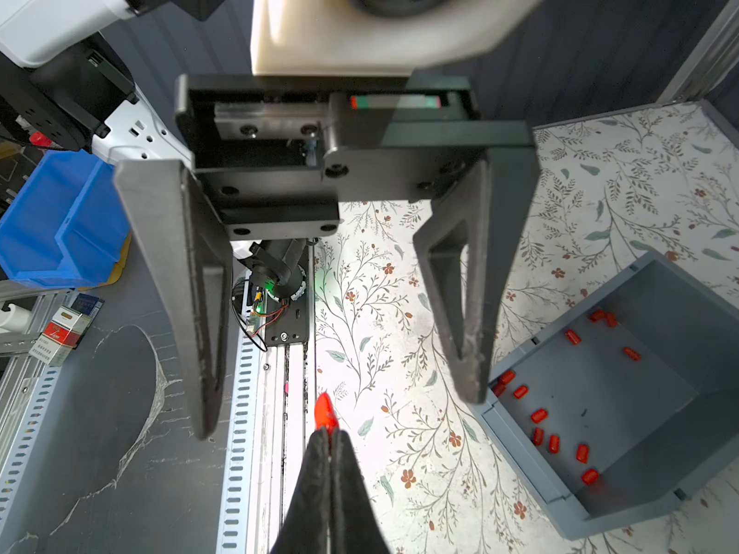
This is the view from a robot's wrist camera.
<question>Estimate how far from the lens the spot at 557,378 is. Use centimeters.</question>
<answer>43.5 centimeters</answer>
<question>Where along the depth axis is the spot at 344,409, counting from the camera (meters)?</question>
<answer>0.436 meters</answer>
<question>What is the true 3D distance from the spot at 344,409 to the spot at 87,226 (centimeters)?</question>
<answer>50.3 centimeters</answer>
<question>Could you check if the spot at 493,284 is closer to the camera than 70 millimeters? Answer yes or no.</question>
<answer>no</answer>
